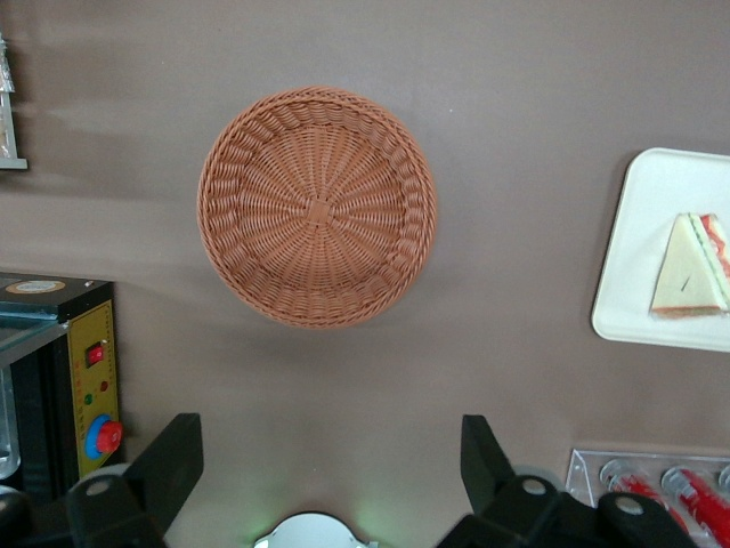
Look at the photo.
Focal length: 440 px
what depth is the pale wedge at x=689, y=268 at
(in centimetres) Number only.
56.4
What distance is there between the pale wedge at x=689, y=268 and the tray at x=650, y=227? (in centimetres) Number only.
7.2
For this image, determine the depth of the tray at x=650, y=227. (in centimetres) Number only.
59.8
At what distance from the camera does the round reddish-brown basket at x=317, y=209 appear? (in centimetres) Number only.
58.0
Tell me the distance between the round reddish-brown basket at x=317, y=209 and the point at x=699, y=330. (in centimetres) Number only.
57.3
From the camera, how far is the point at x=511, y=41? (in centimetres) Number only.
54.4
Tell me whether the point at x=624, y=419 is closer to the camera than the point at x=640, y=137.
no
